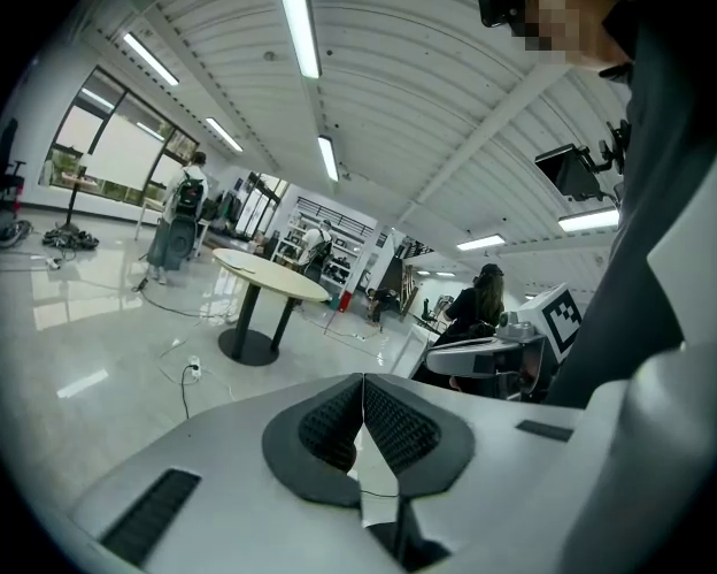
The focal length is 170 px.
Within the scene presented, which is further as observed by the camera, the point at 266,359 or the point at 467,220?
the point at 467,220

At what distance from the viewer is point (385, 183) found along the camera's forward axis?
10.370 ft

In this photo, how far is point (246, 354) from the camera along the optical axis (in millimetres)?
1279

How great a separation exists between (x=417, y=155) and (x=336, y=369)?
2.95 meters

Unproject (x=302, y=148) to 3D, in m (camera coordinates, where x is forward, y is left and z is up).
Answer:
(2.965, 1.161, 2.853)

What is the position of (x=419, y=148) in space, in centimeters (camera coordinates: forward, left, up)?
(188.0, -80.6, 183.8)

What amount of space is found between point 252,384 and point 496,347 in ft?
4.69

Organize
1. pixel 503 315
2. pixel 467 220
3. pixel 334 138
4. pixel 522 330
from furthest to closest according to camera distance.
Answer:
pixel 467 220 → pixel 334 138 → pixel 503 315 → pixel 522 330

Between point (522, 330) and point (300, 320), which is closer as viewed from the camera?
point (522, 330)

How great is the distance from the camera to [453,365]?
171 millimetres

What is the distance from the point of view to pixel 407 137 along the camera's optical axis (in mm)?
1783

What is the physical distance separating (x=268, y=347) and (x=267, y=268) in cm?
77.7

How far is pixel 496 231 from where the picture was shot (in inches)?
105.37

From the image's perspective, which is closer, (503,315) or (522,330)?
(522,330)

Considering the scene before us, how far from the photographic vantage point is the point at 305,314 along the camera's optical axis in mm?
2922

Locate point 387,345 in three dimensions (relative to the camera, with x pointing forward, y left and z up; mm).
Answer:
(3246, -567, -1141)

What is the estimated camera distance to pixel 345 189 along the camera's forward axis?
424.0 centimetres

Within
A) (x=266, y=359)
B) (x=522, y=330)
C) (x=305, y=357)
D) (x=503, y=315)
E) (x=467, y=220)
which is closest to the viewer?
(x=522, y=330)

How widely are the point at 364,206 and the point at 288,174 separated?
245.7 cm

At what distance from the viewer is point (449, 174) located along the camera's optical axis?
1.80 metres

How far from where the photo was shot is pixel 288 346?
5.749ft

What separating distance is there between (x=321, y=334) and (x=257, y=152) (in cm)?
445.0

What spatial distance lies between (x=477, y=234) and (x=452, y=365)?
13.247 ft
